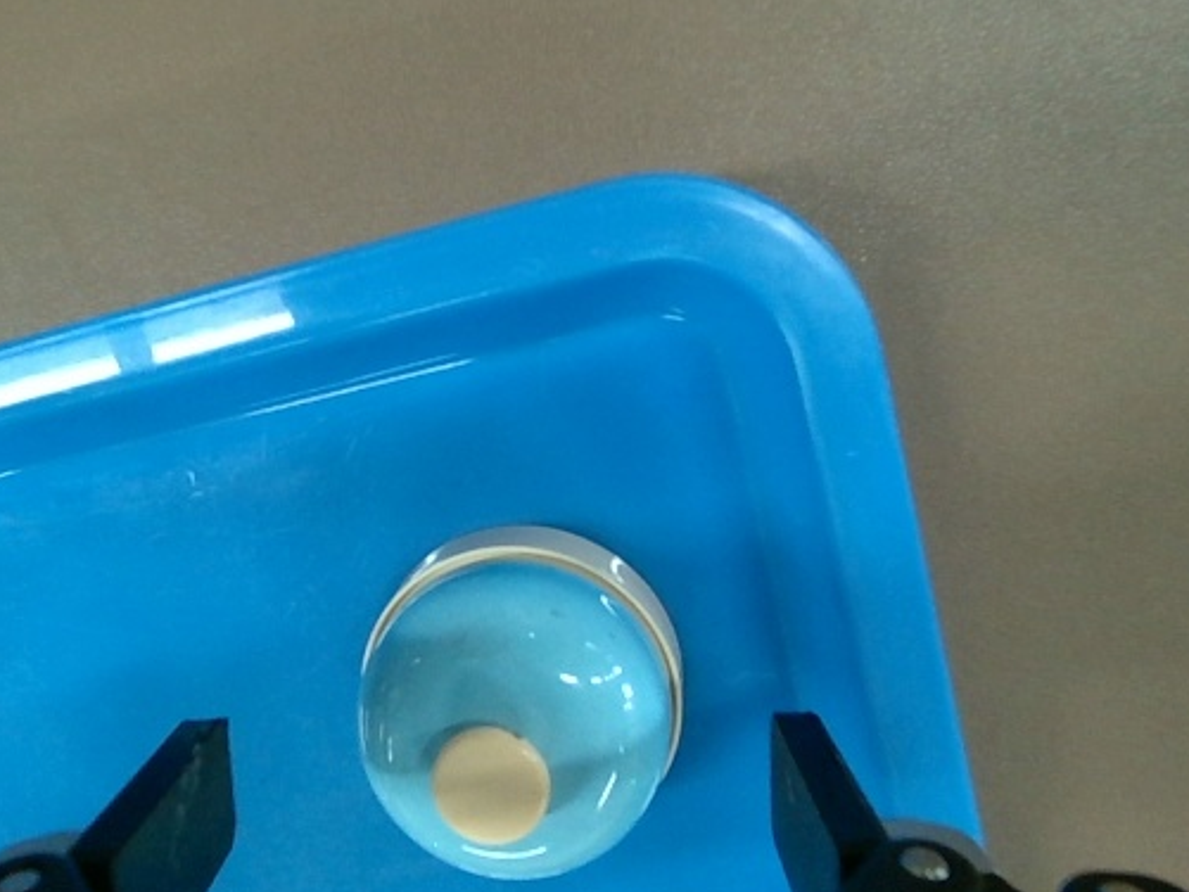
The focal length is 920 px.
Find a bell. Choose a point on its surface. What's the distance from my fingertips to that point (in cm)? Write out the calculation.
Where the fingertips would meet: pixel (500, 731), depth ≈ 16.4 cm
Bell: pixel (520, 701), depth ≈ 15.4 cm
Forward = object depth - fingertip depth = 15.4 - 16.4 = -1.0 cm
Right of the fingertips ≈ 0.4 cm
Down from the fingertips ≈ -0.9 cm
Distance = sqrt(forward^2 + right^2 + down^2) = sqrt((-1.0)^2 + 0.4^2 + (-0.9)^2) = 1.4 cm
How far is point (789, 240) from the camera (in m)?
0.15
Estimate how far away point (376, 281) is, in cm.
15.3
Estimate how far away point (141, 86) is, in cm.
18.9
